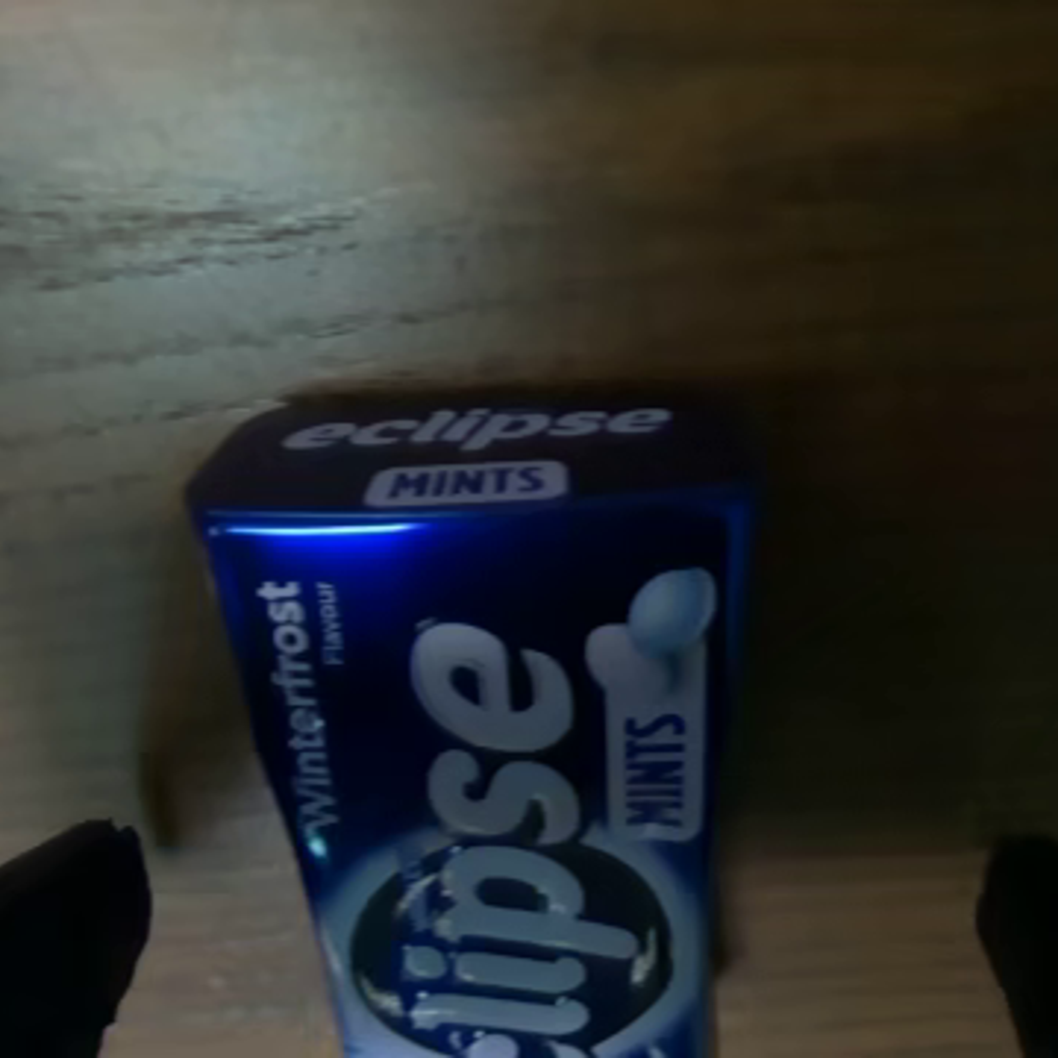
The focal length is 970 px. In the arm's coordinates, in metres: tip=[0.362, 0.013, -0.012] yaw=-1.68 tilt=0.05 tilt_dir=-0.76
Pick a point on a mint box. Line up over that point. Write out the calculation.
Mint box: at (474, 736)
Going straight down, the gripper lands at: (576, 833)
Error right in the image ≈ -0.009 m
Error up in the image ≈ 0.027 m
Image right, in the arm's axes = (cos(yaw), sin(yaw)) = (cos(-1.68), sin(-1.68)) = (-0.109, -0.994)
Image up, in the arm's axes = (-sin(yaw), cos(yaw)) = (0.994, -0.109)
Move = error right · image right + error up · image up = -0.009 · (-0.109, -0.994) + 0.027 · (0.994, -0.109) = (0.028, 0.006) m
Goal = tip + move = (0.362, 0.013) + (0.028, 0.006) = (0.390, 0.019) m
Distance to move = √(0.028² + 0.006²) = 0.029 m
Lined up to begin with (within 0.02 m)? 0.029 ≥ 0.02, so no
